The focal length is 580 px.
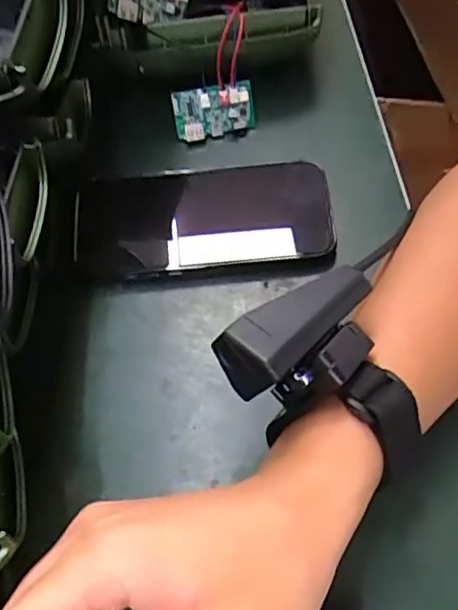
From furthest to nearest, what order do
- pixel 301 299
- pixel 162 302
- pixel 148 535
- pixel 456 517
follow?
pixel 162 302 > pixel 456 517 > pixel 301 299 > pixel 148 535

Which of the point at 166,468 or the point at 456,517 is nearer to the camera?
the point at 456,517

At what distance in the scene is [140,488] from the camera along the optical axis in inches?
11.89

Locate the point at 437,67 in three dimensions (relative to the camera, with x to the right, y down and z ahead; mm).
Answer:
(230, -256, 690)

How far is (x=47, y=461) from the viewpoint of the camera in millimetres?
306

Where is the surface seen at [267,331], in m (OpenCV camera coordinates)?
(0.015, 0.011, 0.234)

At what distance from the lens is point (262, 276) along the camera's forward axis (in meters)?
0.368

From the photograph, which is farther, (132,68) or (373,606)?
(132,68)

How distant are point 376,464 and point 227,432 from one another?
4.06 inches

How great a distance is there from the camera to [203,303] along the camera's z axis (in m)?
0.362

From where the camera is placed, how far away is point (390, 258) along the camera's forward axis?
0.986 ft

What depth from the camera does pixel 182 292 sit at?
36.8cm

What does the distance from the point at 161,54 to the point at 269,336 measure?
274mm

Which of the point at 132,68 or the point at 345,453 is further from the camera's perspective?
the point at 132,68

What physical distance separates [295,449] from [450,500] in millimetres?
103

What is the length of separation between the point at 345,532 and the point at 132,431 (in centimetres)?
14.8

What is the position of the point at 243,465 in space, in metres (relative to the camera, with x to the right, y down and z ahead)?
(0.008, 0.085, 0.299)

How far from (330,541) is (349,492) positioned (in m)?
0.022

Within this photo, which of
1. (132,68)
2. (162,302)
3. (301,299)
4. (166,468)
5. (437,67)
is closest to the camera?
(301,299)

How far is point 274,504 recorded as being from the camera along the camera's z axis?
203mm

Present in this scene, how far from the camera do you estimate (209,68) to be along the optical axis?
430mm

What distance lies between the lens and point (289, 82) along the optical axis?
46.3cm

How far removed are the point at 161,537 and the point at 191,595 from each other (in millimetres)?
20
